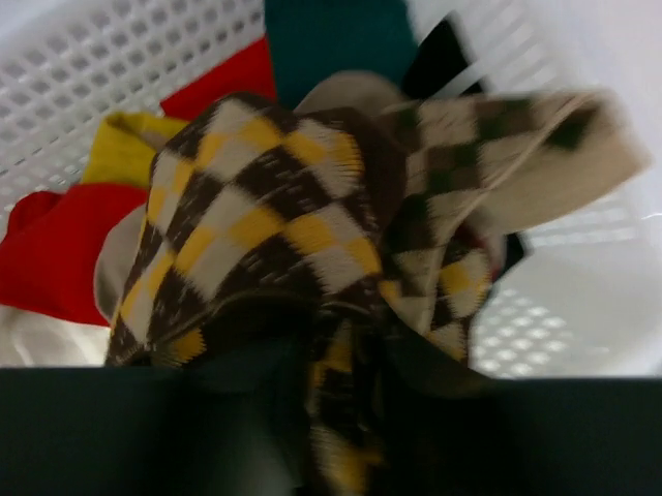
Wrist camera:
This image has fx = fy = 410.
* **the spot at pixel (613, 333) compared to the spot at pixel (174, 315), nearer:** the spot at pixel (174, 315)
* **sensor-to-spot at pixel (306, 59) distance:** 20.2 cm
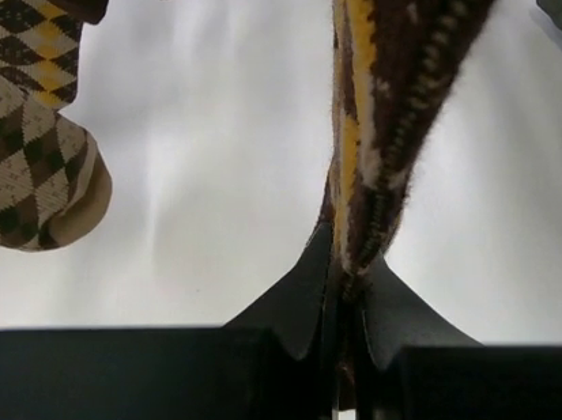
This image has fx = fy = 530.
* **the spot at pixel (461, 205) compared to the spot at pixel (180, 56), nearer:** the spot at pixel (461, 205)
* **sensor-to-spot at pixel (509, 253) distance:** 39.7 cm
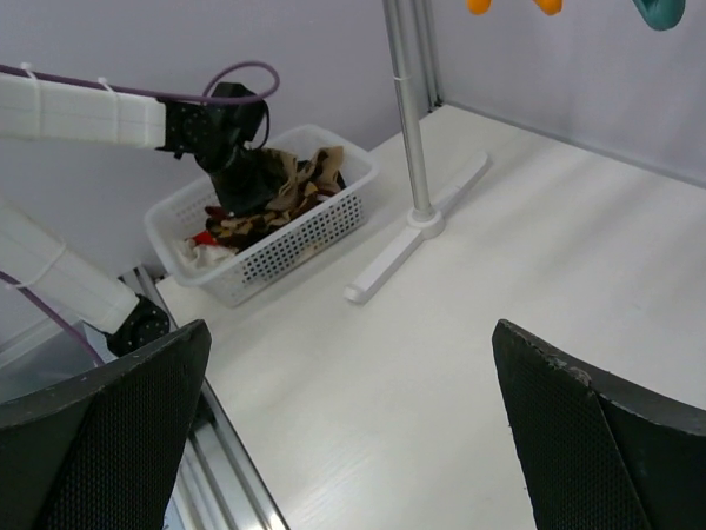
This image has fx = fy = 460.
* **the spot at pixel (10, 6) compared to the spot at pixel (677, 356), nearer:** the spot at pixel (677, 356)
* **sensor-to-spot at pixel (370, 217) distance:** 78.7 cm
